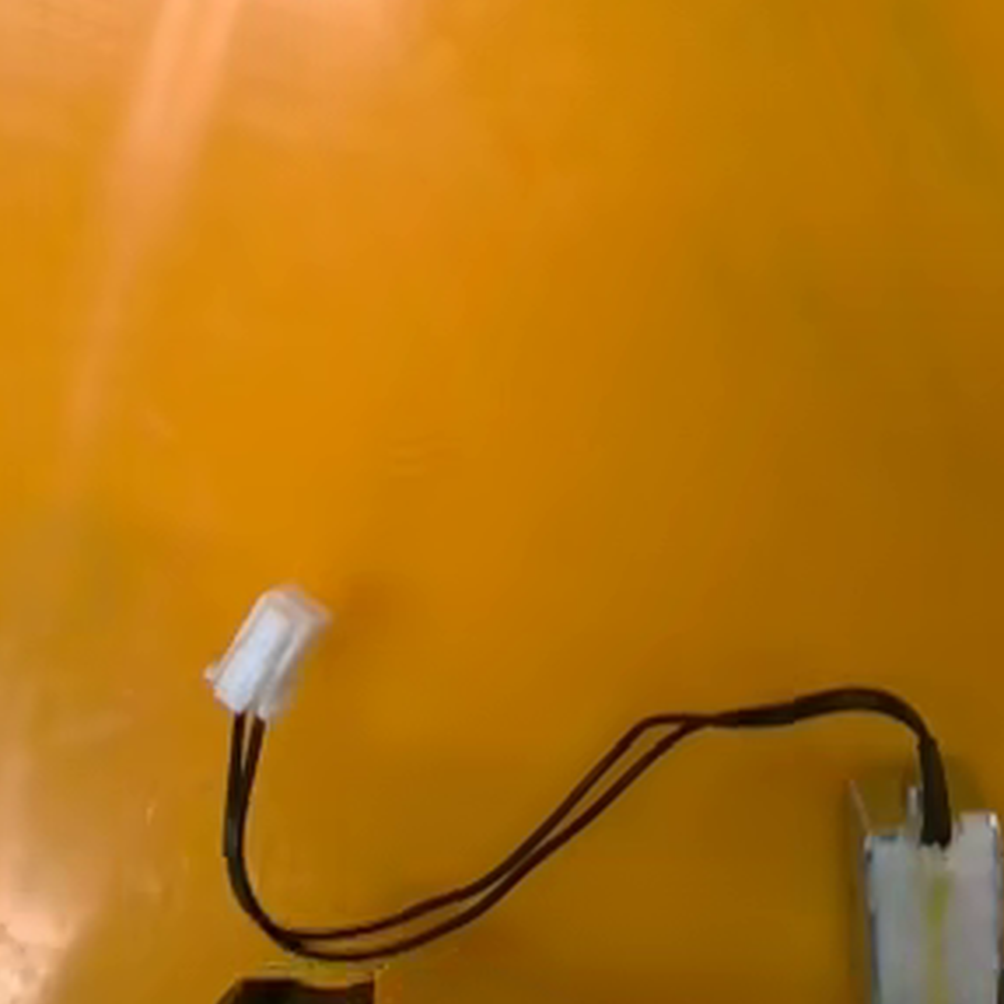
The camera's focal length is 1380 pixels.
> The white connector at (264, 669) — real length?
I'd guess 0.011 m.
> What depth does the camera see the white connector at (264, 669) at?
About 0.110 m from the camera.
